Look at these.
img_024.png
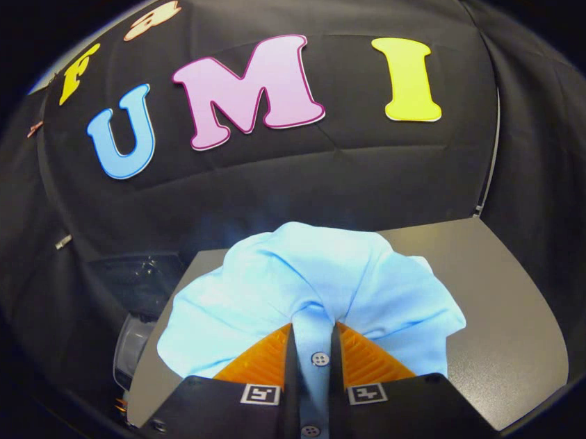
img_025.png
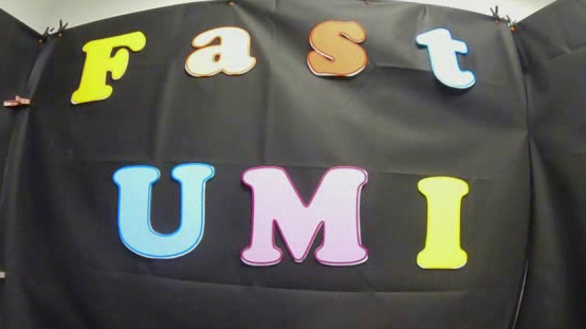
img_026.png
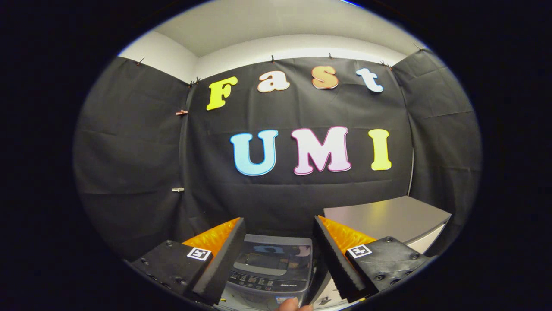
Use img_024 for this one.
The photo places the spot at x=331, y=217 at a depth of 24.6 inches.
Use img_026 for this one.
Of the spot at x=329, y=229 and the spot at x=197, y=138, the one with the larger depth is the spot at x=197, y=138.
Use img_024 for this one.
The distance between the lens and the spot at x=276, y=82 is 17.4 inches.
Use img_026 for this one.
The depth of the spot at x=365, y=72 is 13.3 inches.
